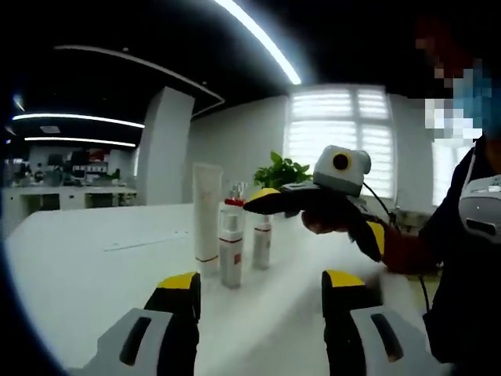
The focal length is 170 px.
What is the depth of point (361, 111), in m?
1.949
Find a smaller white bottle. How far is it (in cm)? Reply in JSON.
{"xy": [232, 231], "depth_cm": 23.0}
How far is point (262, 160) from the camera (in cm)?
281.0
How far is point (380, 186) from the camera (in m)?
1.868
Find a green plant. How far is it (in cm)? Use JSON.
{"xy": [284, 171], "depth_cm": 98.3}
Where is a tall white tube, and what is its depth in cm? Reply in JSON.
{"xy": [207, 175], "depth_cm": 25.0}
